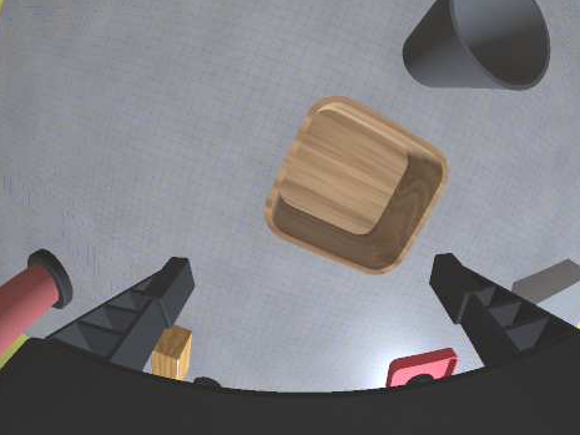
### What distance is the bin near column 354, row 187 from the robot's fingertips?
About 15.8 cm straight-line.

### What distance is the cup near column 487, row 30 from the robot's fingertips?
About 21.9 cm straight-line.

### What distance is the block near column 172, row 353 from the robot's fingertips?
About 25.1 cm straight-line.

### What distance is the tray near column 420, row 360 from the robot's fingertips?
About 30.2 cm straight-line.

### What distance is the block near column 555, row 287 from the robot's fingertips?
About 35.2 cm straight-line.

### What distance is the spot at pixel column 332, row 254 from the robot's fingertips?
About 9.3 cm straight-line.

